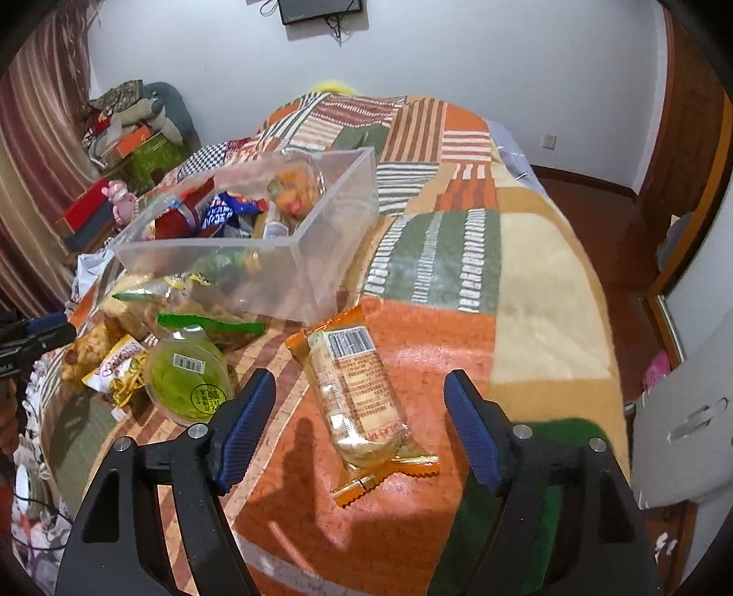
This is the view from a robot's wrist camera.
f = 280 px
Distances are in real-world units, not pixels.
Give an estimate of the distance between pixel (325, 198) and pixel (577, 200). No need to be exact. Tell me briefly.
Roughly 178cm in a straight line.
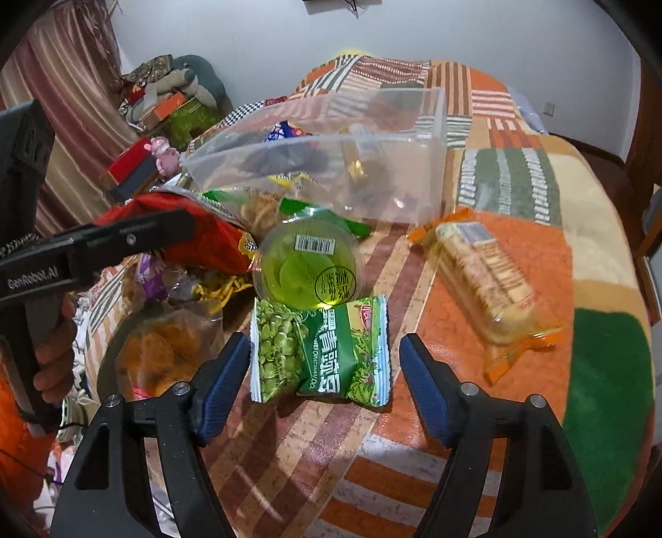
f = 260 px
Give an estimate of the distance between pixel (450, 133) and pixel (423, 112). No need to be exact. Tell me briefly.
Roughly 15cm in a straight line.
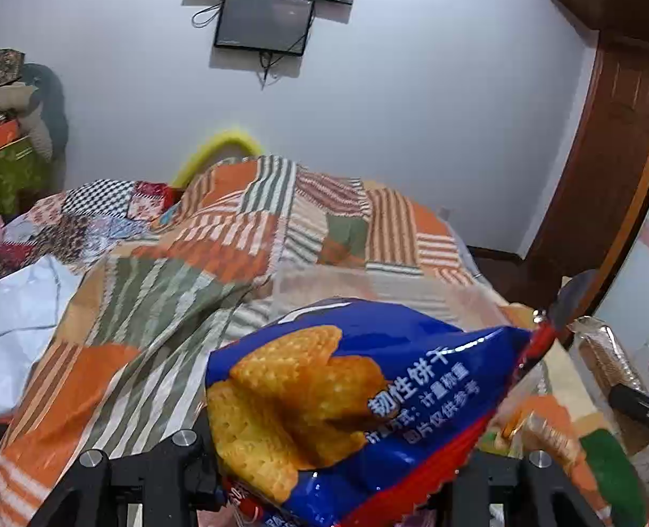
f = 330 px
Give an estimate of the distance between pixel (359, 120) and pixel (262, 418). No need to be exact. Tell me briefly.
Roughly 165cm in a straight line.
